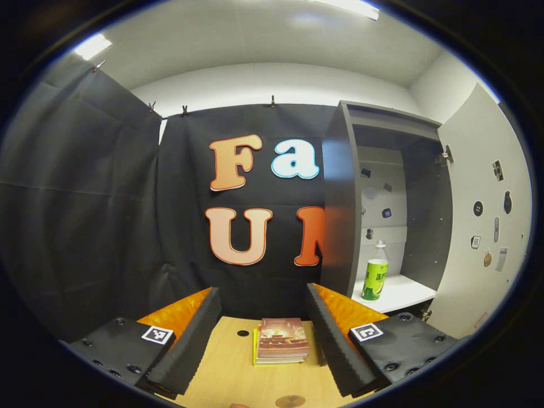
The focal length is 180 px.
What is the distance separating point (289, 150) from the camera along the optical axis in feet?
2.851

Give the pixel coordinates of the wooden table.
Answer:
[233, 374]

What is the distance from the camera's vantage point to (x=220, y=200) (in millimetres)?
852

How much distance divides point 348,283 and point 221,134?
96.8 centimetres

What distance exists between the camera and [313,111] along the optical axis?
2.956 ft

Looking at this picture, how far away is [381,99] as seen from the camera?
116.2 centimetres

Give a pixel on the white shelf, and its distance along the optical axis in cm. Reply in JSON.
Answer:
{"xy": [400, 292], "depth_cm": 41.6}

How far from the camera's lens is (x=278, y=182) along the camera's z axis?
840 millimetres

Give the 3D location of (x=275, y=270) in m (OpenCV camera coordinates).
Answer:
(0.018, 0.352, 0.792)

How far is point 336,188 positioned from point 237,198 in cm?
48.9

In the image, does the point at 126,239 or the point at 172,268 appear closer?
the point at 126,239

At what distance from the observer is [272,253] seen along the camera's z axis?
0.800m

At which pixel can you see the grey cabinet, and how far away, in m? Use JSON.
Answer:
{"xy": [338, 215], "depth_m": 0.483}

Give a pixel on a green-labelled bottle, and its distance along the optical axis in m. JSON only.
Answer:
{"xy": [374, 272], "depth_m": 0.417}

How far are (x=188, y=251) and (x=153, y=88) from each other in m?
1.900

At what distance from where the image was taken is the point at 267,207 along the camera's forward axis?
0.826 m

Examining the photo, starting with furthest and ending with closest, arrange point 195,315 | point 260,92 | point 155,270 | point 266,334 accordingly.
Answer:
point 260,92
point 155,270
point 266,334
point 195,315

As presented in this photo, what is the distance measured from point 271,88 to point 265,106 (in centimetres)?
43.2

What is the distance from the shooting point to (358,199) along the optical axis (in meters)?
0.349

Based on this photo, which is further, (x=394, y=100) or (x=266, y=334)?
(x=394, y=100)

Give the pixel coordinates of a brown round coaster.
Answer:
[290, 402]

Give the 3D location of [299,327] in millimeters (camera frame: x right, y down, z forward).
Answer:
(116, 544, 542)
